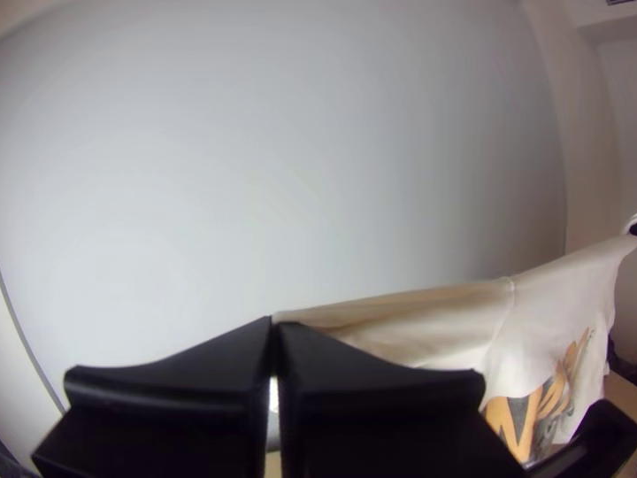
Need depth of pixel (237, 281) from the camera.
Options: 83 millimetres | 146 millimetres | 454 millimetres | 257 millimetres

454 millimetres

What's the camera's distance to pixel (150, 329)?
Options: 765 millimetres | 447 millimetres

447 millimetres

How far from the camera would you say pixel (309, 115) is?
Options: 424 millimetres | 96 millimetres | 892 millimetres | 201 millimetres

424 millimetres

Please report the distance between the lens and pixel (190, 195).
Options: 828 millimetres | 419 millimetres

419 millimetres

Checking: how far is pixel (346, 208) from pixel (125, 116)?
Options: 41 millimetres | 180 millimetres | 377 millimetres | 86 millimetres

377 millimetres

